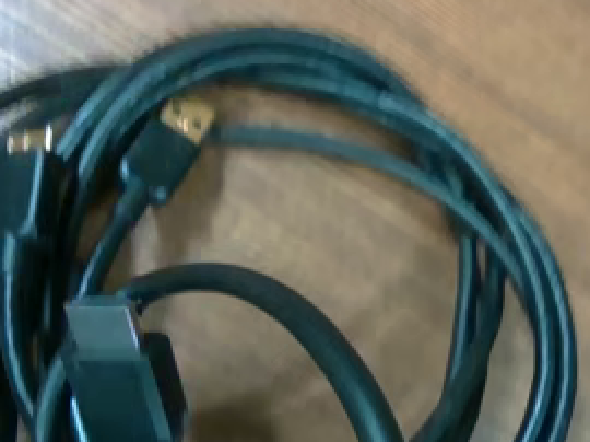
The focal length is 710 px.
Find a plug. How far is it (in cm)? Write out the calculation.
Location: (121, 366)
Edges: (85, 428), (184, 402)
Span in pixels = sqrt((184 - 85)**2 + (428 - 402)**2) = 102 px
Real span ~ 1.9 cm
Distance = focal length * real span / span in pixels = 710 * 1.9 / 102 = 13.2 cm
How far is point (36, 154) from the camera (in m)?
0.155
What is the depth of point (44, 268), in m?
0.160
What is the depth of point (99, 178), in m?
0.174
